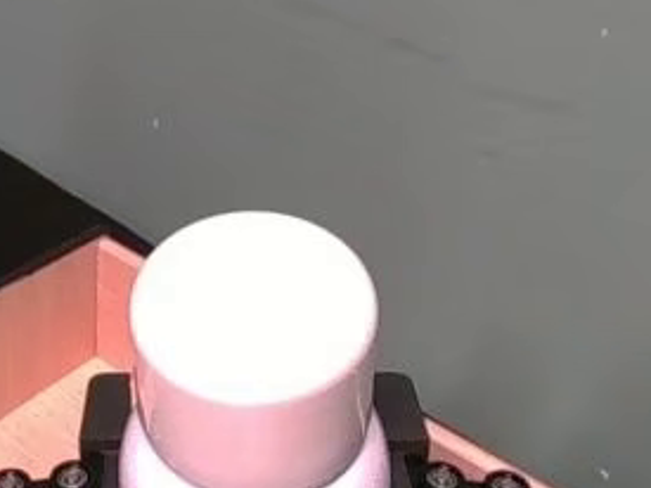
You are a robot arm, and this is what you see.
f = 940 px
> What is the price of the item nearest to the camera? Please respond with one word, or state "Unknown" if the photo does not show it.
Unknown
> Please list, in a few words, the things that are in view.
Pale round-topped object, black gripper fingers, wooden box, grey surface
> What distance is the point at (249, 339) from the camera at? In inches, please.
It's roughly 4.8 inches from the lens.
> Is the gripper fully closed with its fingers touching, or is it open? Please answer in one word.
Open
